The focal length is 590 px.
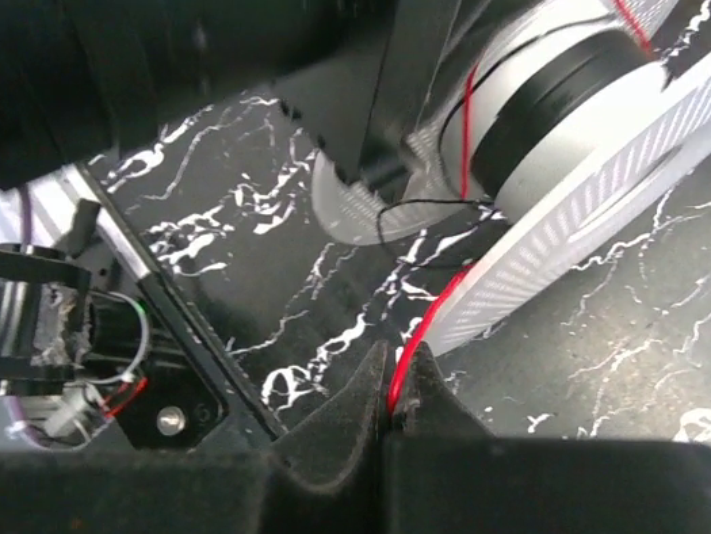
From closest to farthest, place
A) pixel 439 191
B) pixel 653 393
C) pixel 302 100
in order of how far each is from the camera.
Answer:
pixel 302 100, pixel 439 191, pixel 653 393

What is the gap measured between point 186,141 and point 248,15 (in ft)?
1.378

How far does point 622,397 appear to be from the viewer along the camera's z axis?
0.344 meters

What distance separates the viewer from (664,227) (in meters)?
0.359

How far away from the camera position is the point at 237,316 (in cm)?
43.5

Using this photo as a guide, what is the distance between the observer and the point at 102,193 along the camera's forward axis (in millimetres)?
494

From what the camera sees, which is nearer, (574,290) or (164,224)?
(574,290)

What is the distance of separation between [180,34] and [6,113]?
0.022 metres

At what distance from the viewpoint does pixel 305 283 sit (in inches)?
16.71

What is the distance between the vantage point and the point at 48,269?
0.341 metres

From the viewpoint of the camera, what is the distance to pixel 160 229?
47.0 centimetres

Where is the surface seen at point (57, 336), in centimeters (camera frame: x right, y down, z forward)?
(-16.1, 3.8, 34.0)

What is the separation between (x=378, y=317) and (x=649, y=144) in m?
0.278

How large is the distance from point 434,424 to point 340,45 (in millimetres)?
63

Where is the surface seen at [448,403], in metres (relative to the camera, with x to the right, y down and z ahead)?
(0.016, 0.023, 0.097)

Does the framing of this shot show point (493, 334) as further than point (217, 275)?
No

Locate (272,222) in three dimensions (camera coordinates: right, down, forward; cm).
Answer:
(-5.9, -3.2, 44.3)

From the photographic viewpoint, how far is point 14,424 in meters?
0.470

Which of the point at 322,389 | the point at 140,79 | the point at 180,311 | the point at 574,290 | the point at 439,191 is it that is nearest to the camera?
the point at 140,79

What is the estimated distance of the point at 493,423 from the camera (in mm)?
364

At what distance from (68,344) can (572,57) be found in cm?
30.0

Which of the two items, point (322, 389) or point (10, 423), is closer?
point (322, 389)

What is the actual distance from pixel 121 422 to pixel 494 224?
0.301 meters
